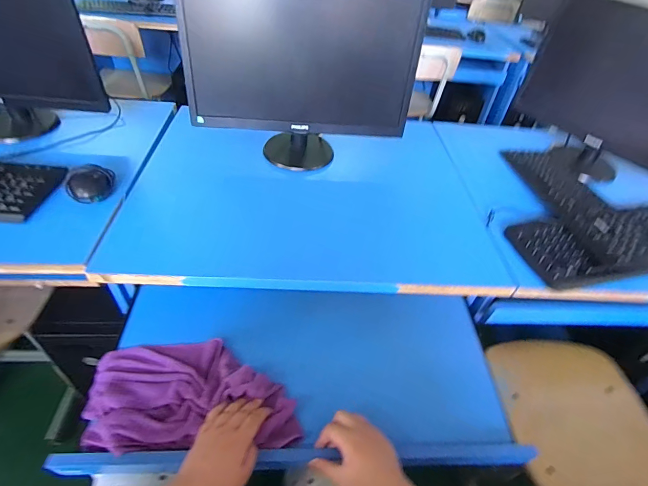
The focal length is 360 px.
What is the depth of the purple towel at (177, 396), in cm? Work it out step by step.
Edge pixels: (82, 411), (295, 404)
Physical span ≈ 32.1 cm
Span in the image = √((295 − 82)² + (411 − 404)²) = 213 px
Depth = focal length × physical span / span in the image = 360 × 32.1 / 213 = 54.3 cm
